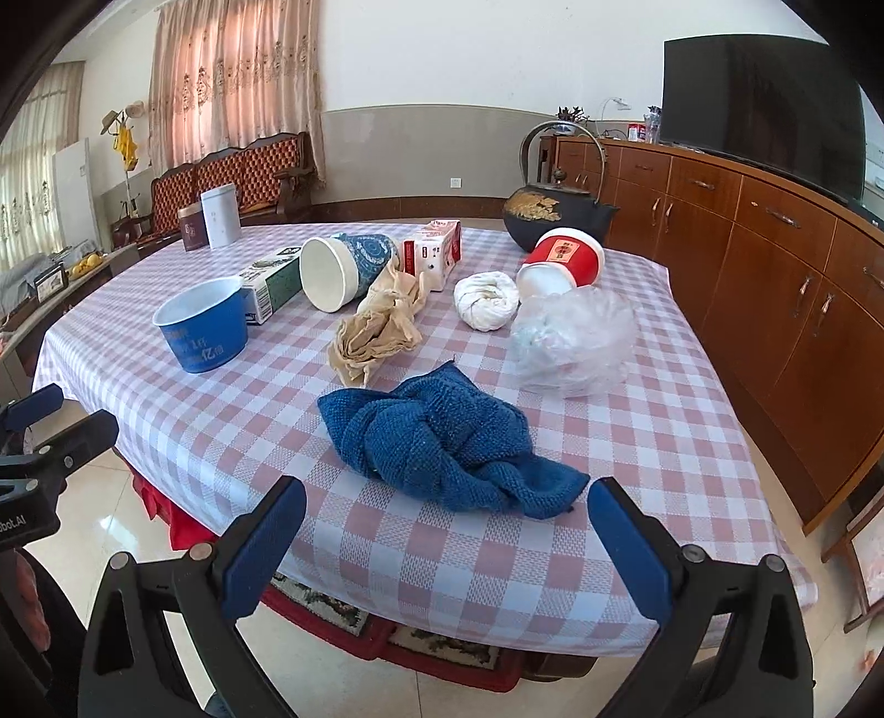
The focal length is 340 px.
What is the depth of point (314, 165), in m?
2.092
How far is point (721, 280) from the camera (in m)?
0.815
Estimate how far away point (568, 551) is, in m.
0.122
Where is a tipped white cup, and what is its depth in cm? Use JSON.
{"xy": [340, 271], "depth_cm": 26.3}
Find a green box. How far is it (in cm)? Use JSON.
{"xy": [271, 285], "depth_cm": 27.9}
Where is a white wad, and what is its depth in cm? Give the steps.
Pixel: (487, 301)
Edge pixels: (455, 307), (519, 296)
Apparent size = sqrt((519 - 455)^2 + (307 - 296)^2) = 65 px
Real size: about 5.0 cm
Depth = focal length * real size / apparent size = 340 * 5.0 / 65 = 26.2 cm
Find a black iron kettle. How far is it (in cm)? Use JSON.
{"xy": [553, 218], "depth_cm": 35.8}
